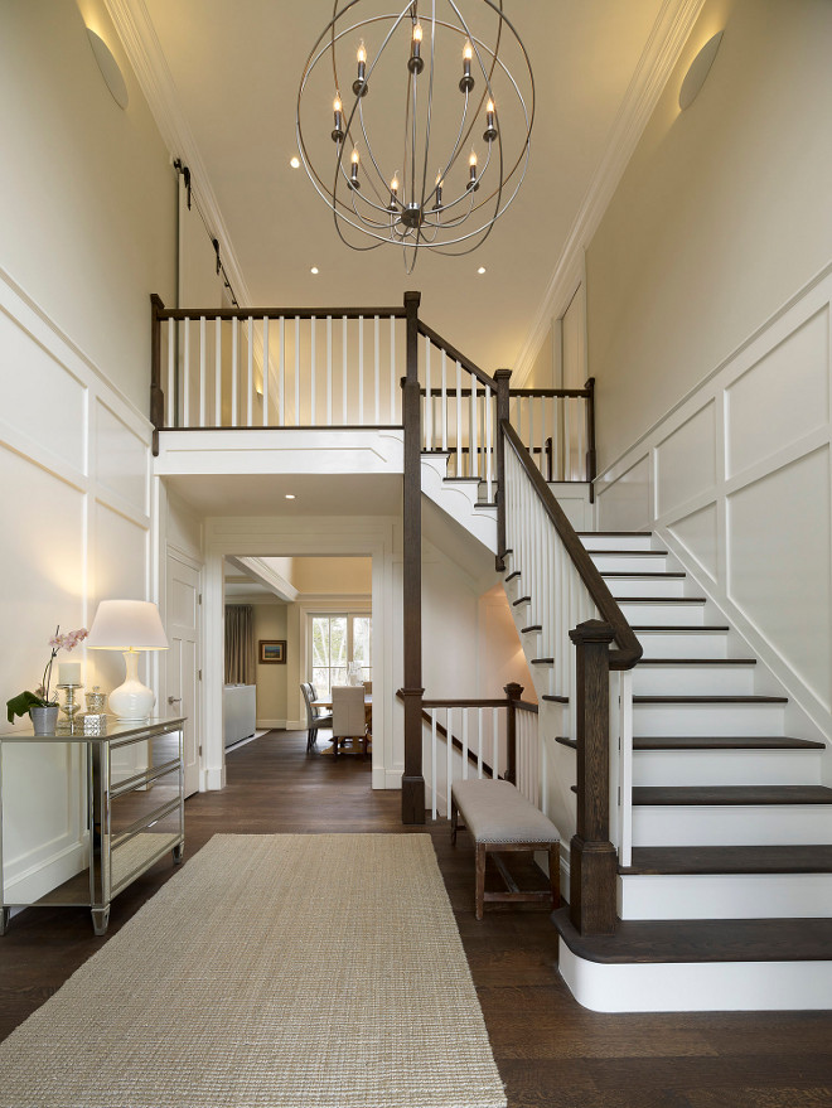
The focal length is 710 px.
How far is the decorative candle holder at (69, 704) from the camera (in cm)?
313.5
